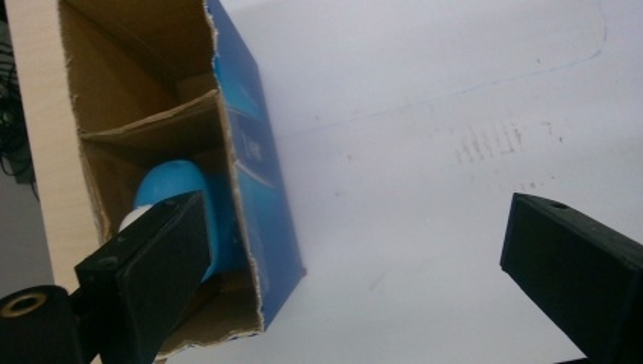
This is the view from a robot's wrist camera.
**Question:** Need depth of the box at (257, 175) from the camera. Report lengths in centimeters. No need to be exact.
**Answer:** about 25 cm

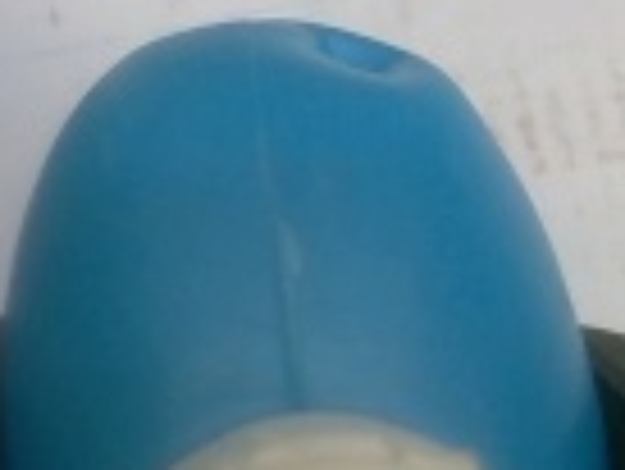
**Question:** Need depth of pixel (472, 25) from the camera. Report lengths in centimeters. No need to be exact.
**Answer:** about 37 cm

